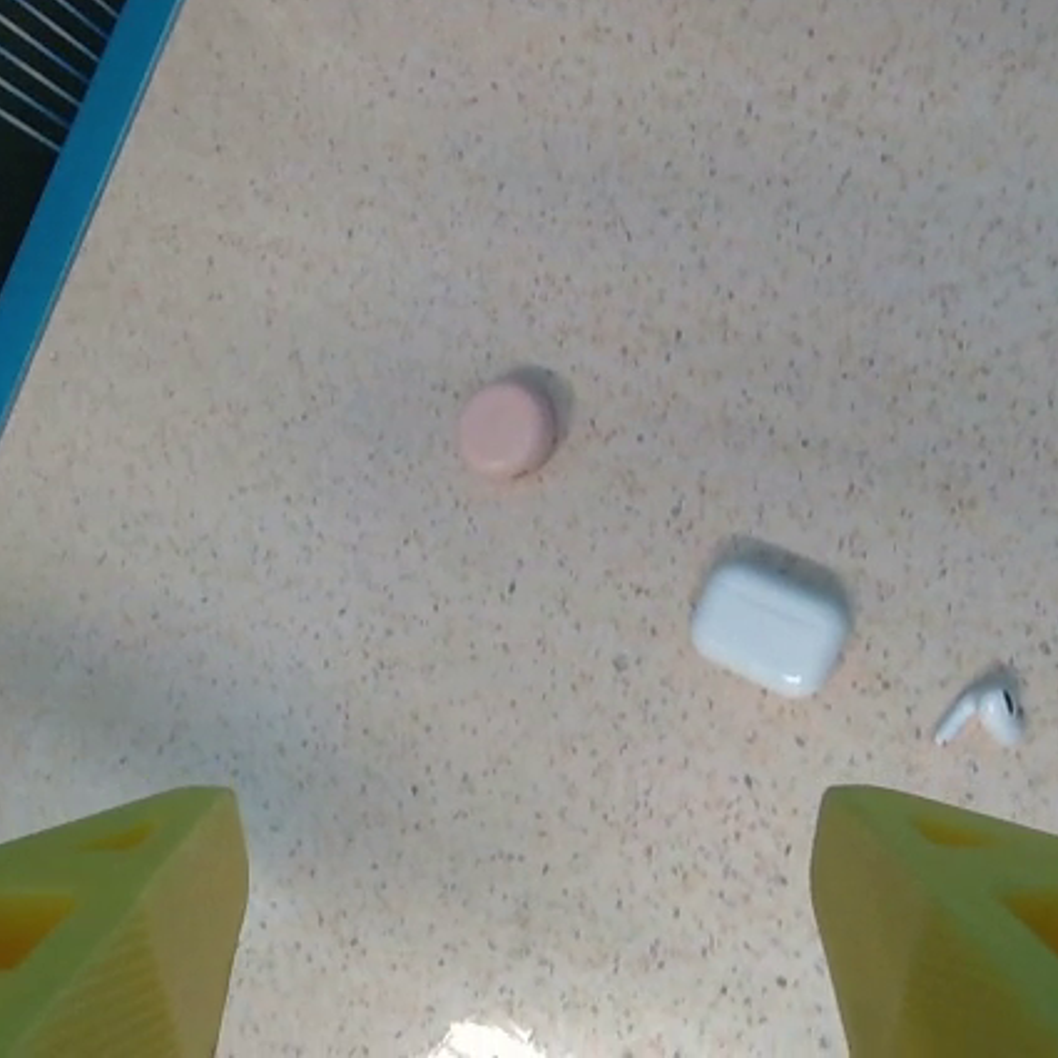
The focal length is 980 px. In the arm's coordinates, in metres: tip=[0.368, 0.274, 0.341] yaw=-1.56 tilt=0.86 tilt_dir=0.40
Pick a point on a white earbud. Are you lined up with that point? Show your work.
White earbud: pixel (987, 698)
Where the gripper would land if it went straight down: (864, 799)
Gap right in the picture ≈ 0.048 m
Gap up in the picture ≈ 0.035 m
Picture right, in the arm's axes = (cos(yaw), sin(yaw)) = (cos(-1.56), sin(-1.56)) = (0.011, -1.000)
Picture up, in the arm's axes = (-sin(yaw), cos(yaw)) = (1.000, 0.011)
Move = gap right · picture right + gap up · picture up = 0.048 · (0.011, -1.000) + 0.035 · (1.000, 0.011) = (0.036, -0.048) m
Goal = tip + move = (0.368, 0.274) + (0.036, -0.048) = (0.404, 0.226) m
Distance to move = √(0.036² + (-0.048)²) = 0.060 m
Lined up (within 0.02 m)? 0.060 ≥ 0.02, so no
